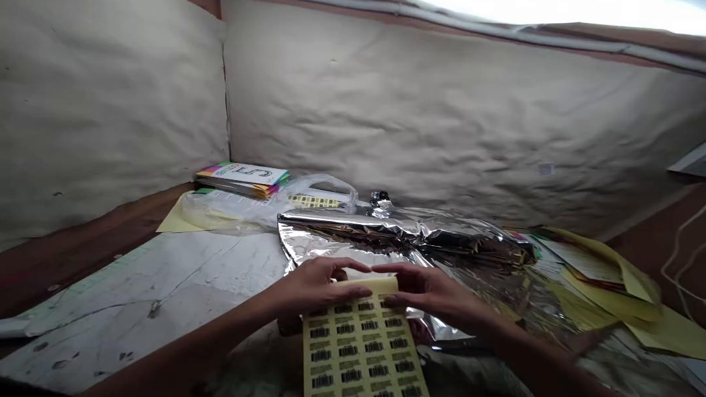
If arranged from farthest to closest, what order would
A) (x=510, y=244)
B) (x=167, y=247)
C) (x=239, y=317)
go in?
(x=510, y=244), (x=167, y=247), (x=239, y=317)

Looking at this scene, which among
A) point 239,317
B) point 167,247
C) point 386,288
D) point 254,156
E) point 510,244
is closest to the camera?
point 239,317

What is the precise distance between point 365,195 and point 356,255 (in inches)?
11.15

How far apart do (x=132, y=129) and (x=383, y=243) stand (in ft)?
1.854

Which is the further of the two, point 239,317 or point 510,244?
point 510,244

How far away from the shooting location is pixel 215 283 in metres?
0.317

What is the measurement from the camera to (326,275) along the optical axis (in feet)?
0.878

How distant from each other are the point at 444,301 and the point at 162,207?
0.589m

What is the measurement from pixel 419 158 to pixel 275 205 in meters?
0.411

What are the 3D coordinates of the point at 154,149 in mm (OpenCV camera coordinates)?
(-384, -126, 369)

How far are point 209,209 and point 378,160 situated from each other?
462mm

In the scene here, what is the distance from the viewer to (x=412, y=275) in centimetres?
31.2

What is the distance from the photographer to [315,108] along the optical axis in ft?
1.655

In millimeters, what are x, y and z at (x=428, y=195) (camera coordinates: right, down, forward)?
(226, -14, 642)

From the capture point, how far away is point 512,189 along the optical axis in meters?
0.607

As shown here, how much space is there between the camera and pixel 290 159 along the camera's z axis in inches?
24.19

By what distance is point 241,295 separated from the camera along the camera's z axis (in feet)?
1.009

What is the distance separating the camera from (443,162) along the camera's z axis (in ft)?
1.870

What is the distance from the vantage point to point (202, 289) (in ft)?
0.994

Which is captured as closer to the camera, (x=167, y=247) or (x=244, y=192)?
(x=167, y=247)

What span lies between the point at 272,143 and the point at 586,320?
2.793ft

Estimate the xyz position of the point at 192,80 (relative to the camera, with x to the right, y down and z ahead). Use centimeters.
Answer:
(-32.7, -31.9, 39.1)

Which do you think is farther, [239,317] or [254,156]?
[254,156]
